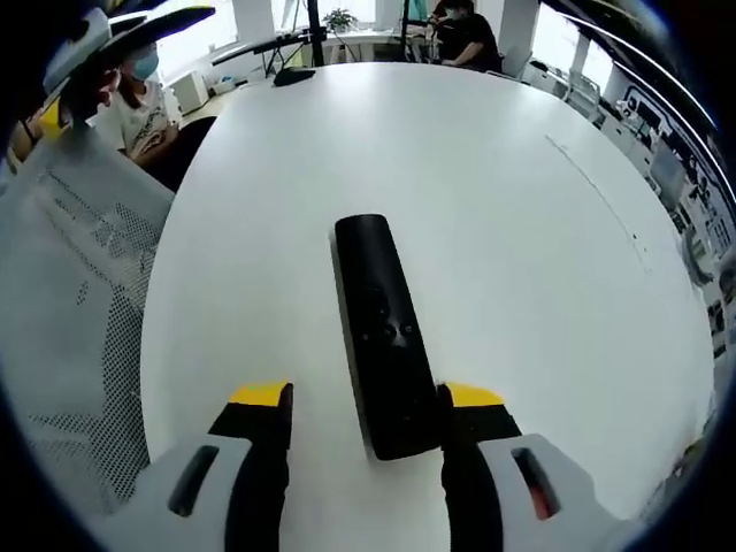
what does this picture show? a gripper with yellow-tipped fingers is open over a black remote control lying on a white table.
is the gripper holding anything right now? no, it's open around the black remote
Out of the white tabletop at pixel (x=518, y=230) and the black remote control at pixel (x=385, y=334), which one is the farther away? The white tabletop is more distant.
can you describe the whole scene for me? it's a wide fisheye view of a bright room with a big white table, and a black remote lies on it between the open gripper fingers. a grey mesh chair back and a person in a face mask are on the left, and someone in dark clothes is at the far end. there's a potted plant near the window and cluttered desks along the right.
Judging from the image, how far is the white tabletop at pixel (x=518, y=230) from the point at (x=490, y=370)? About 121 mm, straight-line.
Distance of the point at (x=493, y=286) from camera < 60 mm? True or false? false
